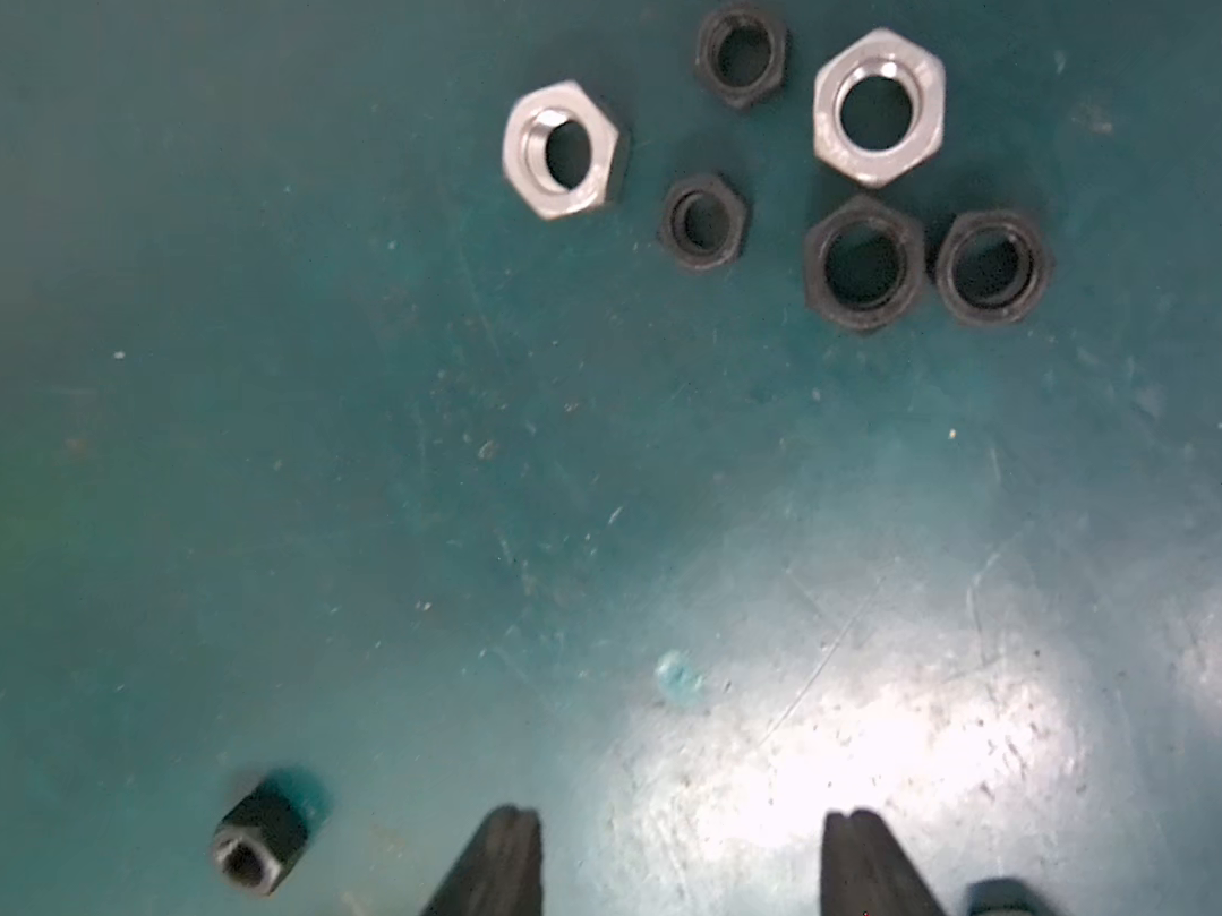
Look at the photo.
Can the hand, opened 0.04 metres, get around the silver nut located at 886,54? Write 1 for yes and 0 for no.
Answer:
1
